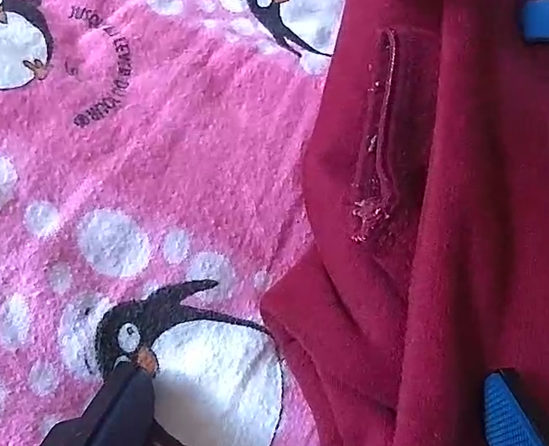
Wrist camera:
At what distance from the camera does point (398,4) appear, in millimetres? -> 153 millimetres.
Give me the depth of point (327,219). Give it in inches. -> 5.3 inches.
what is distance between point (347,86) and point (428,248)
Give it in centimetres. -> 5.7 centimetres.
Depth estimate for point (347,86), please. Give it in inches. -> 5.8 inches.
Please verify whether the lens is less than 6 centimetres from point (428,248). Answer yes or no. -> No.
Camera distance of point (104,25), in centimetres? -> 15.4 centimetres.
